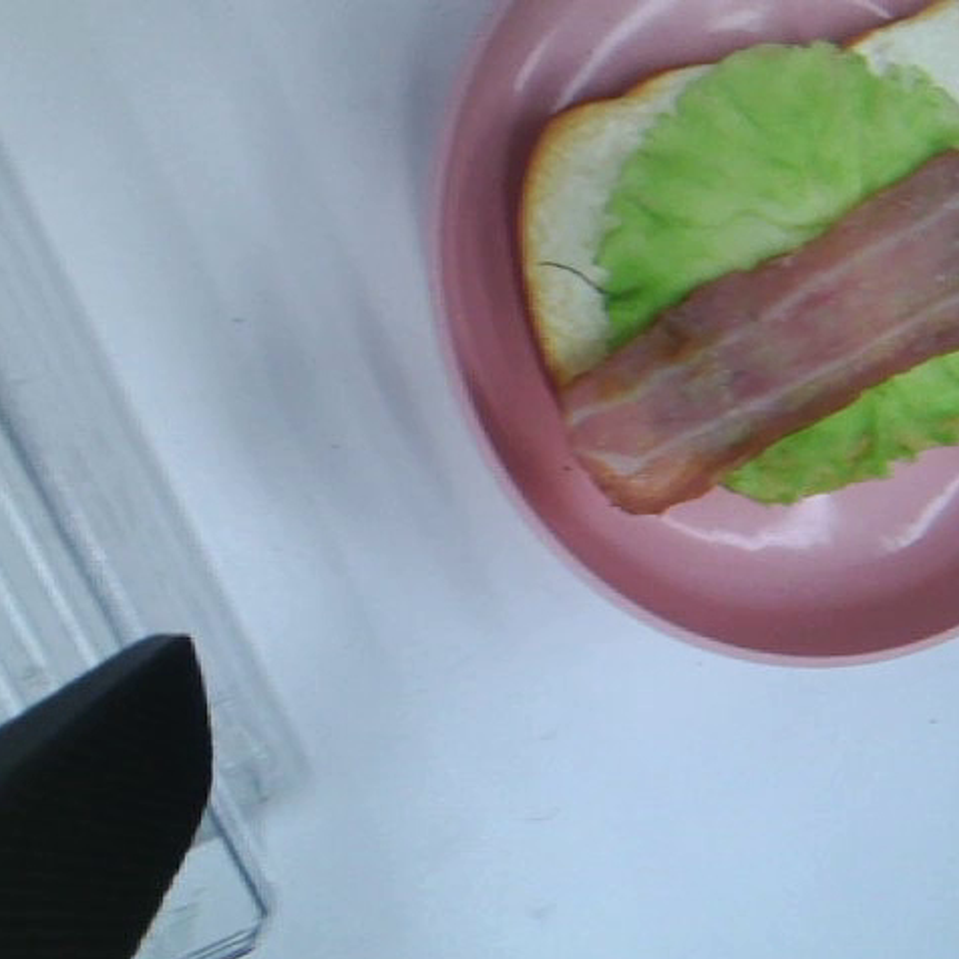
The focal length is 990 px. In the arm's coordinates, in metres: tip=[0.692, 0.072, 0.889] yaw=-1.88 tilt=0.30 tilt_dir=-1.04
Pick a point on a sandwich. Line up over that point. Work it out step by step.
Sandwich: pixel (773, 260)
Going straight down, the gripper lands at: (475, 472)
Gap right in the image ~ 0.073 m
Gap up in the image ~ 0.059 m
Image right, in the arm's axes = (cos(yaw), sin(yaw)) = (cos(-1.88), sin(-1.88)) = (-0.304, -0.953)
Image up, in the arm's axes = (-sin(yaw), cos(yaw)) = (0.953, -0.304)
Move = gap right * image right + gap up * image up = 0.073 * (-0.304, -0.953) + 0.059 * (0.953, -0.304) = (0.034, -0.088) m
Goal = tip + move = (0.692, 0.072) + (0.034, -0.088) = (0.726, -0.016) m
Distance to move = sqrt(0.034**2 + (-0.088)**2) = 0.094 m
Already lined up (within 0.02 m)? 0.094 >= 0.02, so no
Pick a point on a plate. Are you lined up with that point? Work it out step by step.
Plate: pixel (867, 571)
Going straight down, the gripper lands at: (475, 472)
Gap right in the image ~ 0.113 m
Gap up in the image ~ -0.029 m
Image right, in the arm's axes = (cos(yaw), sin(yaw)) = (cos(-1.88), sin(-1.88)) = (-0.304, -0.953)
Image up, in the arm's axes = (-sin(yaw), cos(yaw)) = (0.953, -0.304)
Move = gap right * image right + gap up * image up = 0.113 * (-0.304, -0.953) + (-0.029) * (0.953, -0.304) = (-0.062, -0.099) m
Goal = tip + move = (0.692, 0.072) + (-0.062, -0.099) = (0.630, -0.027) m
Distance to move = sqrt((-0.062)**2 + (-0.099)**2) = 0.117 m
Lined up (within 0.02 m)? 0.117 >= 0.02, so no
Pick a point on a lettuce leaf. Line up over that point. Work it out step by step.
Lettuce leaf: pixel (787, 135)
Going straight down, the gripper lands at: (475, 472)
Gap right in the image ~ 0.076 m
Gap up in the image ~ 0.090 m
Image right, in the arm's axes = (cos(yaw), sin(yaw)) = (cos(-1.88), sin(-1.88)) = (-0.304, -0.953)
Image up, in the arm's axes = (-sin(yaw), cos(yaw)) = (0.953, -0.304)
Move = gap right * image right + gap up * image up = 0.076 * (-0.304, -0.953) + 0.090 * (0.953, -0.304) = (0.063, -0.100) m
Goal = tip + move = (0.692, 0.072) + (0.063, -0.100) = (0.755, -0.028) m
Distance to move = sqrt(0.063**2 + (-0.100)**2) = 0.118 m
Already lined up (within 0.02 m)? 0.118 >= 0.02, so no
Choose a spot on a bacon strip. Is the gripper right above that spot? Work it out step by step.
Bacon strip: pixel (773, 346)
Going straight down, the gripper lands at: (475, 472)
Gap right in the image ~ 0.073 m
Gap up in the image ~ 0.037 m
Image right, in the arm's axes = (cos(yaw), sin(yaw)) = (cos(-1.88), sin(-1.88)) = (-0.304, -0.953)
Image up, in the arm's axes = (-sin(yaw), cos(yaw)) = (0.953, -0.304)
Move = gap right * image right + gap up * image up = 0.073 * (-0.304, -0.953) + 0.037 * (0.953, -0.304) = (0.013, -0.081) m
Goal = tip + move = (0.692, 0.072) + (0.013, -0.081) = (0.705, -0.009) m
Distance to move = sqrt(0.013**2 + (-0.081)**2) = 0.082 m
Lined up (within 0.02 m)? 0.082 >= 0.02, so no
